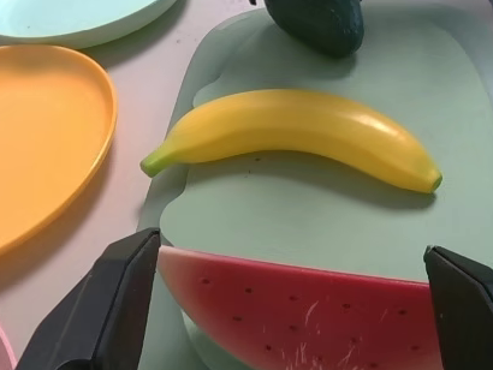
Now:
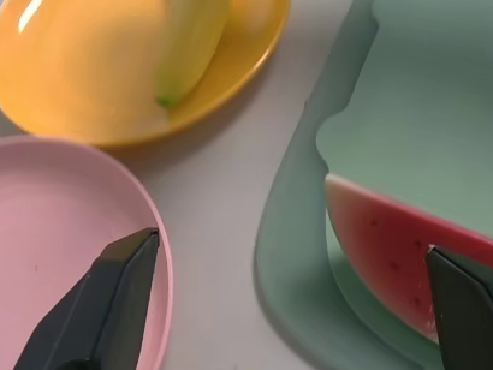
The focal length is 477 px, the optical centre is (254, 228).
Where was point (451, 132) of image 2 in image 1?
[279, 195]
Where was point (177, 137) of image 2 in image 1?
[20, 250]
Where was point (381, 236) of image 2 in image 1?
[207, 283]
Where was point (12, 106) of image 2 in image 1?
out of view
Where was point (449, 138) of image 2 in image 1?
[278, 200]
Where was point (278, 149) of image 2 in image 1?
hidden
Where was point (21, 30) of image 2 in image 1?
out of view
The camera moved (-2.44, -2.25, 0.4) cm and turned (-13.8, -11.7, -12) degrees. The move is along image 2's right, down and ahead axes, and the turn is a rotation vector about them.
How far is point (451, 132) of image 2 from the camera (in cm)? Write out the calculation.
Match in image 1: (279, 195)
Lens distortion: small
With the camera's turn undone = (279, 195) rotated by (13.8, 11.7, 12) degrees = (402, 90)
Disparity in x = 402 - 451 = -49 px
Pixels from centre = 402 - 254 = 148 px
Depth = (focal length · move right - pixels from centre · move ahead) / disparity = (477 · (-2.44) - 148 · 0.4) / (-49) = (-1163.88 - 59.2) / (-49) = -1223.08 / (-49) = 25.0 cm
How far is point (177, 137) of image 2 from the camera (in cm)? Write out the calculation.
Match in image 1: (20, 250)
Lens distortion: small
With the camera's turn undone = (20, 250) rotated by (13.8, 11.7, 12) degrees = (138, 99)
Disparity in x = 138 - 177 = -39 px
Pixels from centre = 138 - 254 = -116 px
Depth = (focal length · move right - pixels from centre · move ahead) / disparity = (477 · (-2.44) - (-116) · 0.4) / (-39) = (-1163.88 - (-46.4)) / (-39) = -1117.48 / (-39) = 28.7 cm
